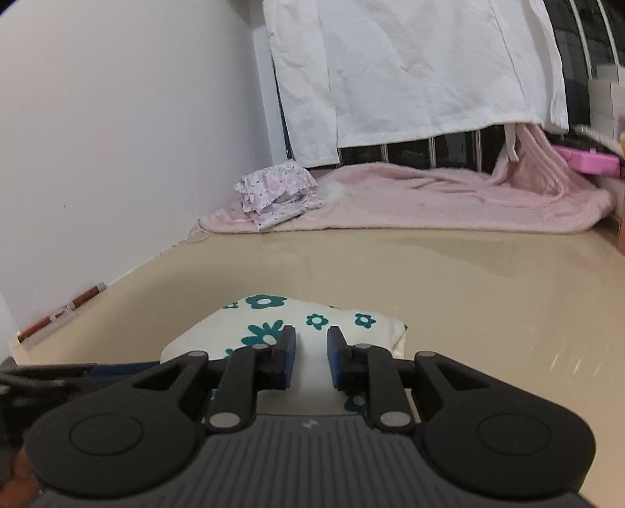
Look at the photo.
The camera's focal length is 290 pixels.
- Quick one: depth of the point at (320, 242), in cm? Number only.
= 47.5
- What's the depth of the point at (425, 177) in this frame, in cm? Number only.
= 67.0
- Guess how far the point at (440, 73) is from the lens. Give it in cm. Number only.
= 53.5
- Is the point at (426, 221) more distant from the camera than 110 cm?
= no
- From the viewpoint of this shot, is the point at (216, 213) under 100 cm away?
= yes
